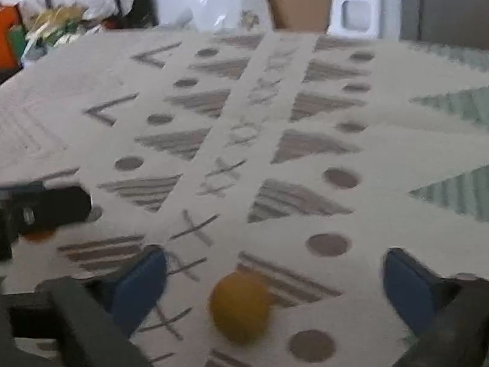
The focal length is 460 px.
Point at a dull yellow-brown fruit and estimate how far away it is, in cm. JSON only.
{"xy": [241, 307], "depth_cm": 16.2}
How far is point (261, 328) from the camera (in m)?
0.162
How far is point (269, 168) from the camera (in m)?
0.243
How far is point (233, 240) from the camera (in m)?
0.203
